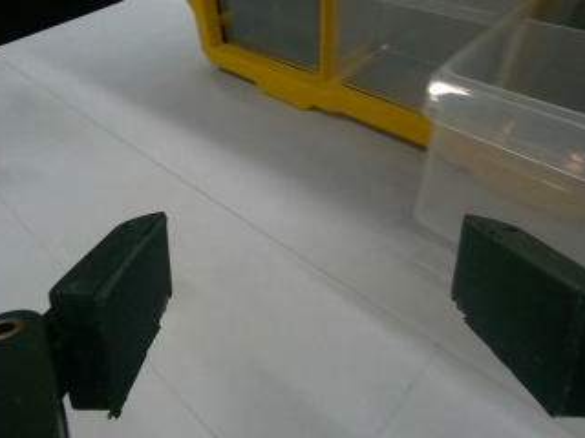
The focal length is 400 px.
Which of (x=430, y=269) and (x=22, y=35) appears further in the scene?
(x=22, y=35)

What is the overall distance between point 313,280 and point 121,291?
147 millimetres

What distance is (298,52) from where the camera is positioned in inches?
12.07

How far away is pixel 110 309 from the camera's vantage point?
0.217 ft

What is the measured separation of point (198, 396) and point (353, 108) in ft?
0.70

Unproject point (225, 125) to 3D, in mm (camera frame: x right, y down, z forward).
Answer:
(-53, -75, 313)

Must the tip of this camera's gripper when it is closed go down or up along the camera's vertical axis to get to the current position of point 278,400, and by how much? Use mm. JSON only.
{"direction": "down", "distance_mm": 72}

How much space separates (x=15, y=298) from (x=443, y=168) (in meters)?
0.23

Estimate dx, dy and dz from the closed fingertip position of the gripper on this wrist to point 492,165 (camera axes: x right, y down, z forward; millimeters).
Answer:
(74, -27, 45)

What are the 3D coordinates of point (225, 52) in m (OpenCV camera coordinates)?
(-0.059, -0.147, 0.347)

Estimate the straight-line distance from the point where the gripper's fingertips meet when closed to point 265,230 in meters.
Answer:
0.12

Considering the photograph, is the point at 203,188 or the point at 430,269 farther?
the point at 203,188

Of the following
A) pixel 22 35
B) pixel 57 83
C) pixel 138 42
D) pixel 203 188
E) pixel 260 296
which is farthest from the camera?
pixel 22 35

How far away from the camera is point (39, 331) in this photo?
60mm

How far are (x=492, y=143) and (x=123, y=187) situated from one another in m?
0.23

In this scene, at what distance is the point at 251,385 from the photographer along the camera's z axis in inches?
6.88

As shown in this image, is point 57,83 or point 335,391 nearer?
point 335,391

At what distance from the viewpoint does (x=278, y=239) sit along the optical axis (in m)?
0.23

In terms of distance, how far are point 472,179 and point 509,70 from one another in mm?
65

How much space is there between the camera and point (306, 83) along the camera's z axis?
0.30 metres

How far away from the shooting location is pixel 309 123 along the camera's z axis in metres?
0.31

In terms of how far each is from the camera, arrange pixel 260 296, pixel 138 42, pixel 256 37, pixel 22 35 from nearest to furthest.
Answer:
pixel 260 296 → pixel 256 37 → pixel 138 42 → pixel 22 35

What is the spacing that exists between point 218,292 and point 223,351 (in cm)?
3.3

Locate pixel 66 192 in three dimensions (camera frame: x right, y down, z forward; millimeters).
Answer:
(-155, -18, 266)

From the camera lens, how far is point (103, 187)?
0.880 feet

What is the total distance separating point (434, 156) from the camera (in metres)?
0.17

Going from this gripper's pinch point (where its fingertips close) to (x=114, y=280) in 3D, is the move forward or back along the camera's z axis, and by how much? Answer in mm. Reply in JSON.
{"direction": "back", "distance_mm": 45}
